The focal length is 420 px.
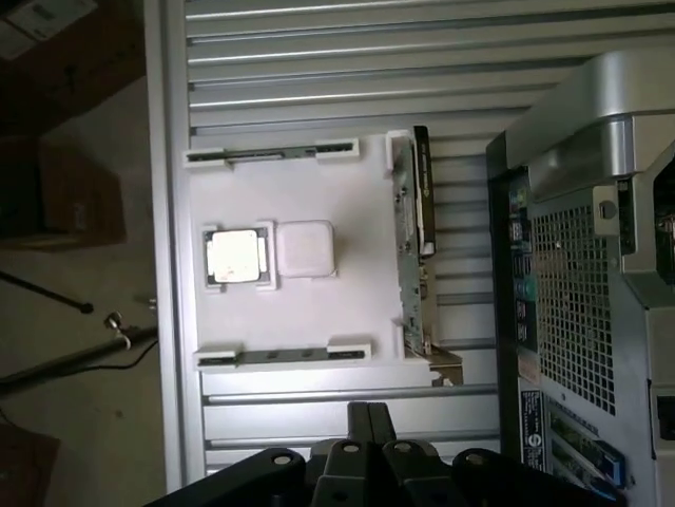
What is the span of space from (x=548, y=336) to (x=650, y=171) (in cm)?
12.7

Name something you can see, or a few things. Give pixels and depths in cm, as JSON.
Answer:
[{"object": "computer case", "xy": [592, 212], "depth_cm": 20.1}, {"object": "ram", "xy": [273, 156], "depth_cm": 34.3}, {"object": "ribbed metal table", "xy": [349, 63], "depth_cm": 36.3}, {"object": "white tray", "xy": [295, 306], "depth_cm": 35.4}, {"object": "square silver chip", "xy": [235, 257], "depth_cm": 34.4}, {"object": "green card", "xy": [411, 242], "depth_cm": 28.8}]

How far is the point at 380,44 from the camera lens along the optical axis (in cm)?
36.2

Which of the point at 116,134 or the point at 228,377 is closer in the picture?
the point at 228,377

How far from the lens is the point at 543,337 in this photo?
0.289 metres

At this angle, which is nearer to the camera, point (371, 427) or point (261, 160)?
point (371, 427)

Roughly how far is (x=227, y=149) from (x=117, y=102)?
117.3cm

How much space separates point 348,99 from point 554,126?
185 millimetres

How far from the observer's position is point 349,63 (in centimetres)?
36.3

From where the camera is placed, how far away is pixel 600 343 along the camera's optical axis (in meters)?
0.221

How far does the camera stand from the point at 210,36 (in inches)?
14.57

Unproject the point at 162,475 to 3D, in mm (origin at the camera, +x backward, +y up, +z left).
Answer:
(-1246, -659, 527)

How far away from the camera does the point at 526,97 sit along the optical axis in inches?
14.02

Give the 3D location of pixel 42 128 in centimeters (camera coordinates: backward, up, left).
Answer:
(-122.9, 38.9, 88.1)

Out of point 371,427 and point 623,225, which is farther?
point 623,225

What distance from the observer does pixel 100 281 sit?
4.147 feet

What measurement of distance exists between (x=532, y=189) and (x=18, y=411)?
159.3 cm

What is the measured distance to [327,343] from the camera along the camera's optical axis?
35.4 centimetres
